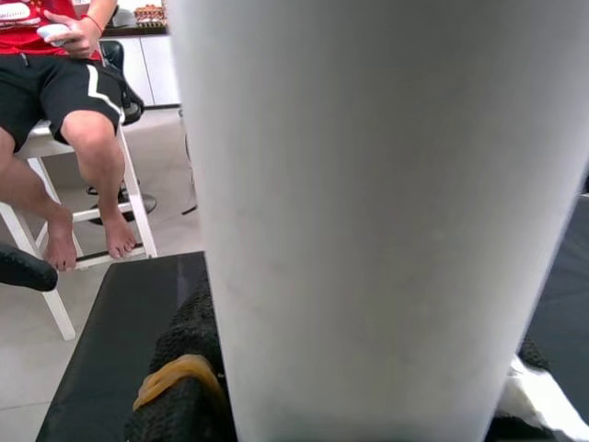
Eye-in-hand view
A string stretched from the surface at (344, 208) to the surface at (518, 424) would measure 51 millimetres.
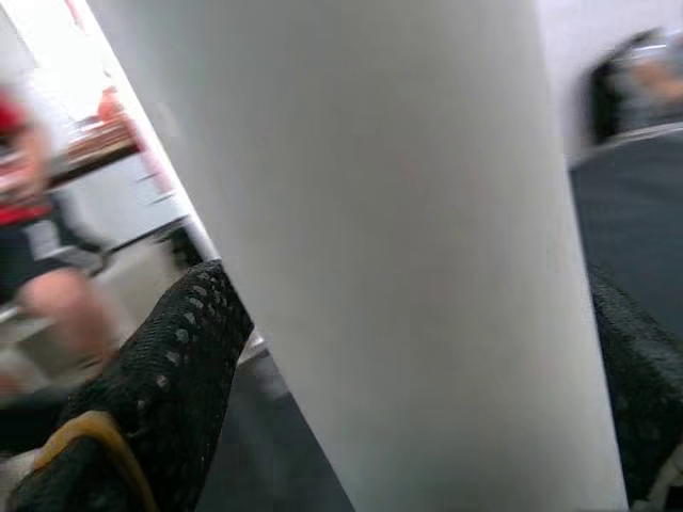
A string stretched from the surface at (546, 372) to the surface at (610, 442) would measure 18 millimetres.
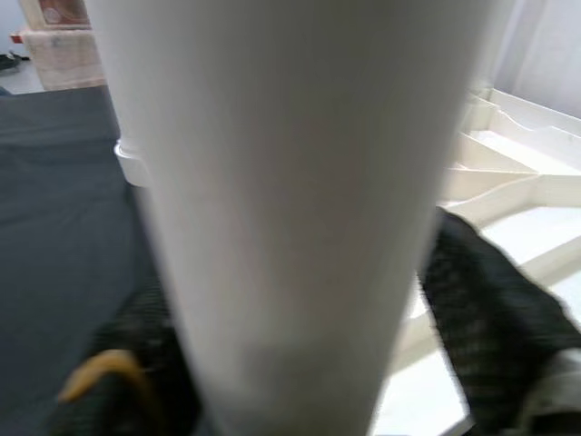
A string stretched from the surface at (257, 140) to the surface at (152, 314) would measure 35 millimetres.
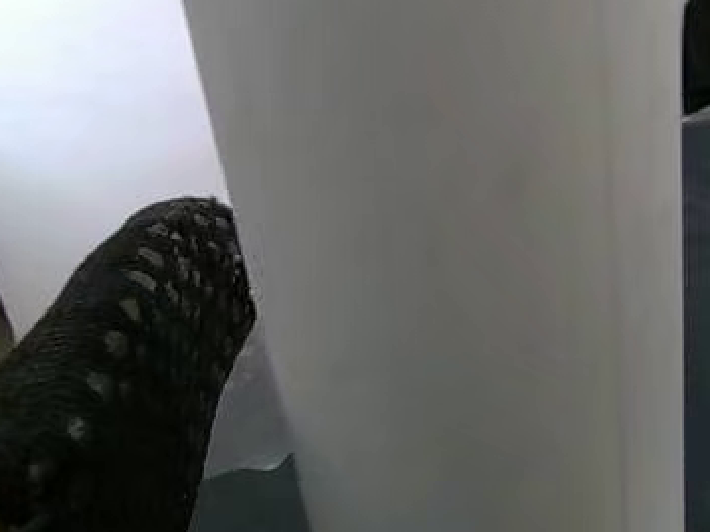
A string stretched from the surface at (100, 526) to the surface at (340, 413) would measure 19 millimetres.
